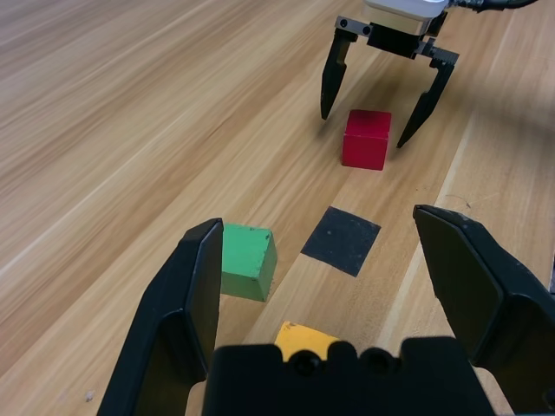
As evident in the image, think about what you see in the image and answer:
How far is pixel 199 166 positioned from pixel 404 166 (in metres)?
0.206

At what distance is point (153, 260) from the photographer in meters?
0.291

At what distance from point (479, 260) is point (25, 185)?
1.374 feet

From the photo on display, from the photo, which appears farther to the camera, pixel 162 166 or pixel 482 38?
pixel 482 38

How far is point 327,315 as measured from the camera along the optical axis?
24.6 centimetres

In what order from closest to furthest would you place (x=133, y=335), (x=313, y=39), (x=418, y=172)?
1. (x=133, y=335)
2. (x=418, y=172)
3. (x=313, y=39)

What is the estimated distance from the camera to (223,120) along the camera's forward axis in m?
0.405

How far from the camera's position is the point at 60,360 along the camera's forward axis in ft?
0.795

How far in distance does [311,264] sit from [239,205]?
0.300 ft

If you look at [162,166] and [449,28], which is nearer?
[162,166]

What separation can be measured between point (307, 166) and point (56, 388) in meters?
0.269

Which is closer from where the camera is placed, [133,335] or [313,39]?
[133,335]

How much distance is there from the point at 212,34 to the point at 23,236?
0.395 m

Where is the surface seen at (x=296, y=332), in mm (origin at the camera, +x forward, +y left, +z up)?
(210, -11, -75)

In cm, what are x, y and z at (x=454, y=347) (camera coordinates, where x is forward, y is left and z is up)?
(6.1, -3.2, -2.5)

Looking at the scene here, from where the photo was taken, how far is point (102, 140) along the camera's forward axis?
1.295 feet

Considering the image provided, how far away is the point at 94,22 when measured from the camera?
60.1 centimetres

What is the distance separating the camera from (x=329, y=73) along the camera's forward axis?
305mm

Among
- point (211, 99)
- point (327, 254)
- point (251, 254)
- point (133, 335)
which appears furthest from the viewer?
point (211, 99)

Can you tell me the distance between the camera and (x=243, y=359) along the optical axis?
0.205 feet

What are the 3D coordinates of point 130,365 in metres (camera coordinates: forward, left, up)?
(0.064, 0.028, -0.029)

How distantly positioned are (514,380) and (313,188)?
0.845ft

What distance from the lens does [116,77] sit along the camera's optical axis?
1.545ft
